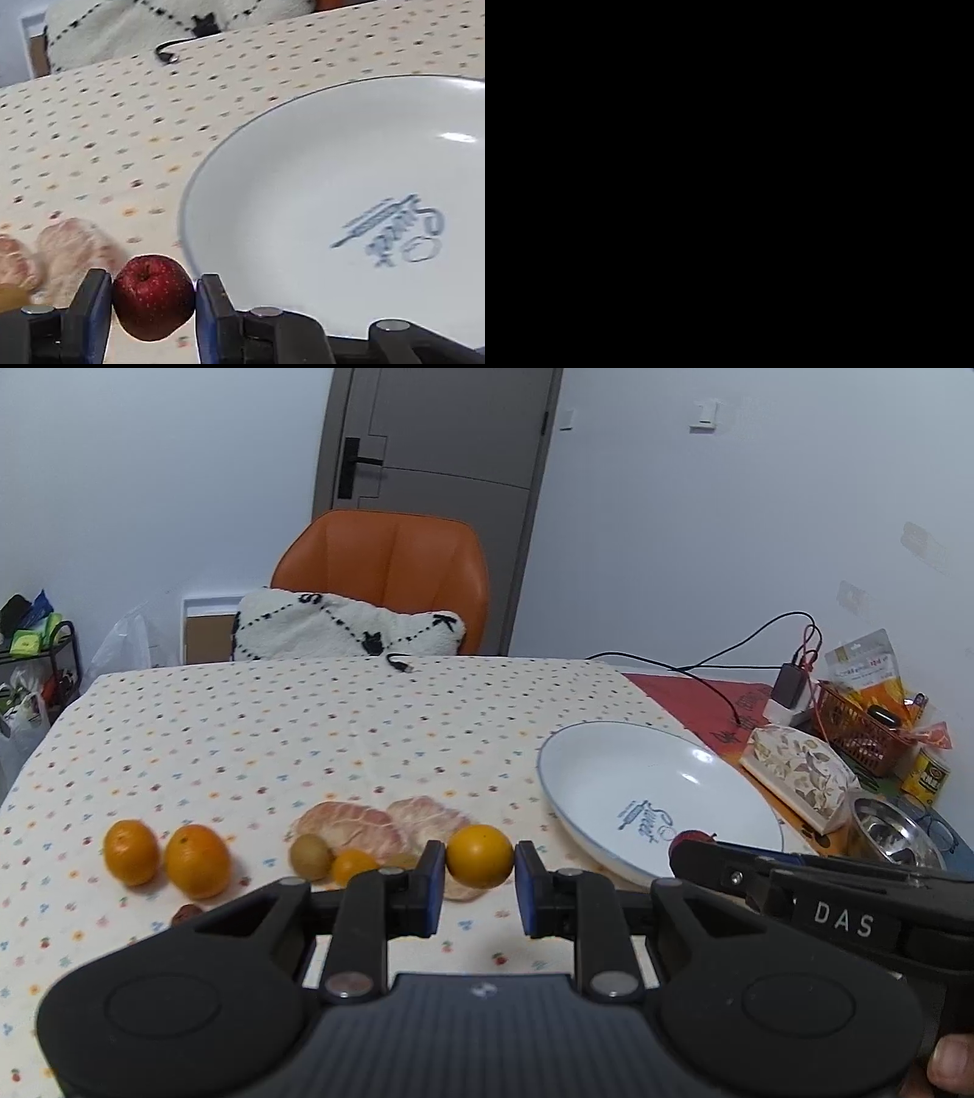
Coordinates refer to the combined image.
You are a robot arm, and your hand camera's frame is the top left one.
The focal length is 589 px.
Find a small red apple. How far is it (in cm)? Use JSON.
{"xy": [153, 295], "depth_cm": 13.1}
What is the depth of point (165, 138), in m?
0.419
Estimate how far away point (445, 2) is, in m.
0.499
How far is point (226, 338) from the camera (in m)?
0.099
